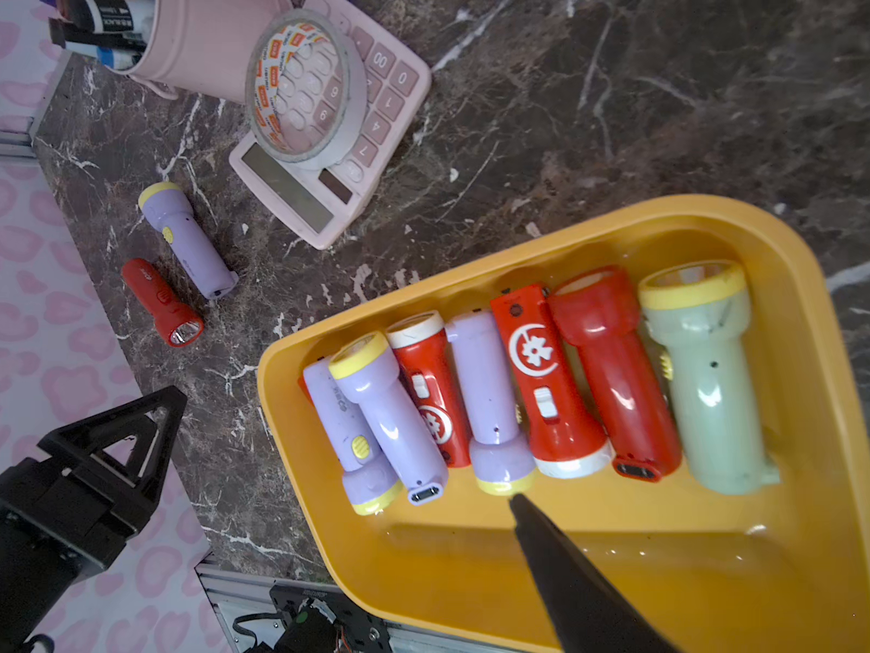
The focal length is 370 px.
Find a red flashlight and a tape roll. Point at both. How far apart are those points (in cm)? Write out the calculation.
Red flashlight: pixel (180, 325), depth ~ 41.9 cm
Tape roll: pixel (299, 28), depth ~ 26.4 cm
Offset in the image plane ~ 26.5 cm
Depth offset = 41.9 - 26.4 = 15.5 cm
Straight-line distance = sqrt(offset in the image plane**2 + depth offset**2) = sqrt(26.5**2 + 15.5**2) = 30.7 cm
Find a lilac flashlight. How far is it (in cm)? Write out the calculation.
Pixel: (365, 368)
Opposite edges: (351, 342), (428, 501)
Size in pixels = sqrt((428 - 351)**2 + (501 - 342)**2) = 177 px
True size ~ 12.5 cm
Distance = focal length * true size / size in pixels = 370 * 12.5 / 177 = 26.1 cm
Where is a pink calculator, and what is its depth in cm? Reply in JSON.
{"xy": [317, 200], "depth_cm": 32.0}
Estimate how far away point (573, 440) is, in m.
0.223
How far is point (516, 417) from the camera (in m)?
0.256
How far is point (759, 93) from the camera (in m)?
0.210
